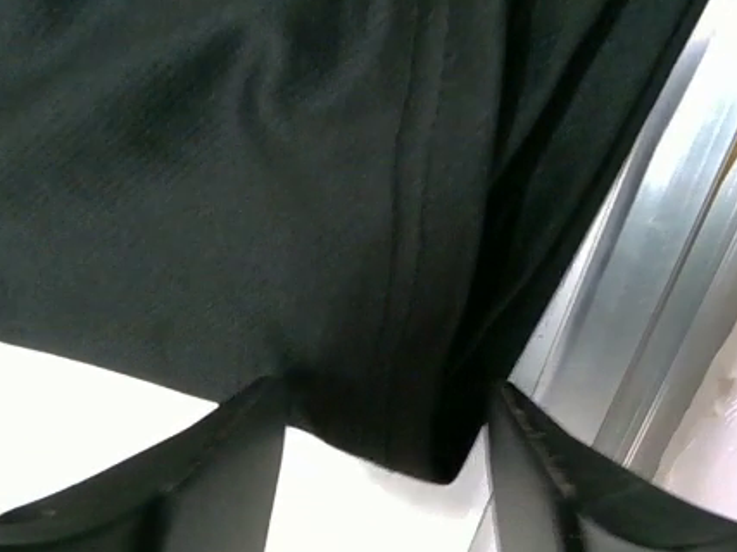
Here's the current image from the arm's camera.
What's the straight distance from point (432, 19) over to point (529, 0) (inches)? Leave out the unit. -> 0.7
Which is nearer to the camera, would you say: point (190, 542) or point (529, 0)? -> point (190, 542)
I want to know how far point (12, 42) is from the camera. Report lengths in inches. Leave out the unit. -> 5.9
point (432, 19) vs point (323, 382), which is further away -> point (323, 382)
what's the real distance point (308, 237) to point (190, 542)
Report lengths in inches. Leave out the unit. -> 2.9
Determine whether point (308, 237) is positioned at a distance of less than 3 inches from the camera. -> No
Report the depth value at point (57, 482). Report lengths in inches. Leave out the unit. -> 7.4
